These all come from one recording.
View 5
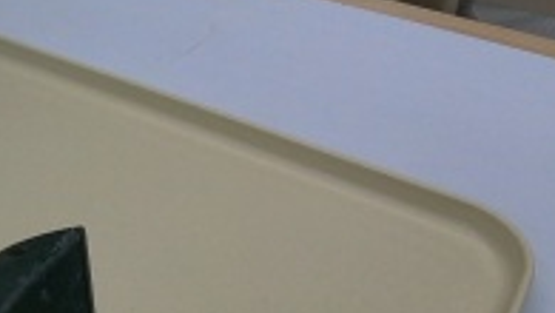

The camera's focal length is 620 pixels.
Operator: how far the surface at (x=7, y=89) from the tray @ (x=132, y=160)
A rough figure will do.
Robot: 98 millimetres.
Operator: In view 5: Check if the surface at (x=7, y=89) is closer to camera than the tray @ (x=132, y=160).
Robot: No.
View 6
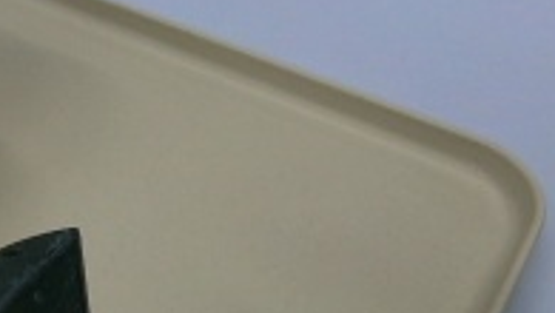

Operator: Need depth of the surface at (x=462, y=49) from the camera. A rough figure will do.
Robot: 300 millimetres.
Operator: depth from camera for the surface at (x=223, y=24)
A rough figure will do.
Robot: 315 millimetres.
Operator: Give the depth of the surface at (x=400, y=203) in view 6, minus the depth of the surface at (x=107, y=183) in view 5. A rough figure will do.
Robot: -49 millimetres.
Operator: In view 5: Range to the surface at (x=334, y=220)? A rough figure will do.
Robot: 246 millimetres.
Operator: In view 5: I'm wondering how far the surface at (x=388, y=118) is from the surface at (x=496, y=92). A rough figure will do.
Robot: 77 millimetres.
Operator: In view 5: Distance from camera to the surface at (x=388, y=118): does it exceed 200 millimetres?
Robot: Yes.
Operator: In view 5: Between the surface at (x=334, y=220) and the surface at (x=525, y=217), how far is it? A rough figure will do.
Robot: 82 millimetres.
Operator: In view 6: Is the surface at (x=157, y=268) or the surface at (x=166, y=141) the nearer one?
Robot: The surface at (x=157, y=268).
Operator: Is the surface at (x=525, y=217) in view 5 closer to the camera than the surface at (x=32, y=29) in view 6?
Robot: Yes.
